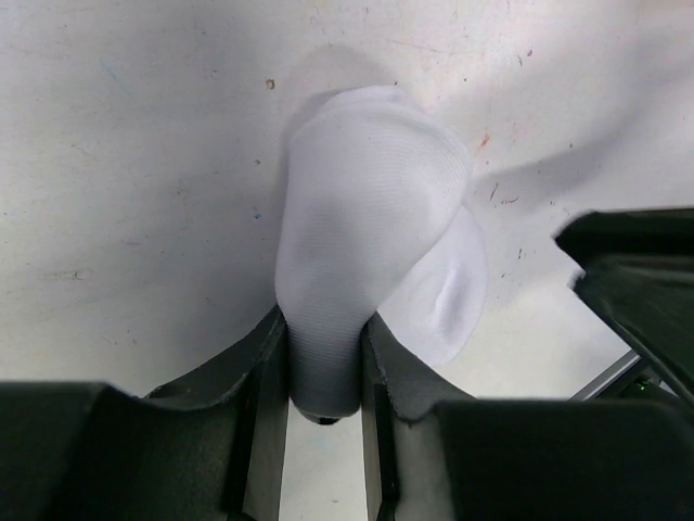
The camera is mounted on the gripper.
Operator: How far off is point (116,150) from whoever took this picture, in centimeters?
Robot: I'd say 10.8 cm.
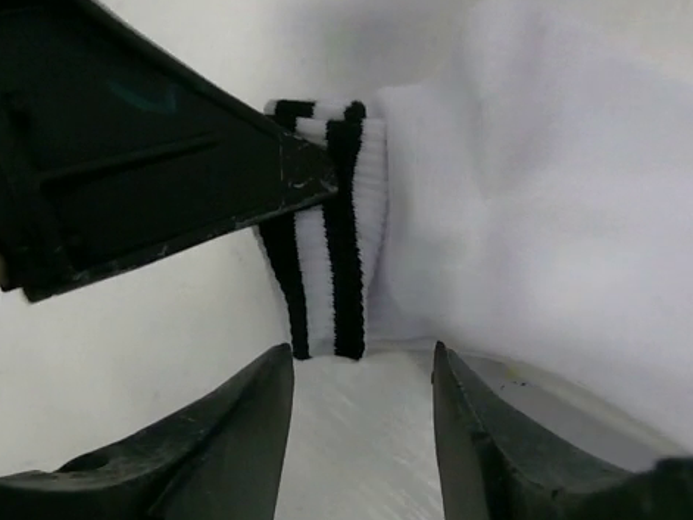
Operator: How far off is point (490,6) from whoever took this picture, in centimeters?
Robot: I'd say 16.8 cm.
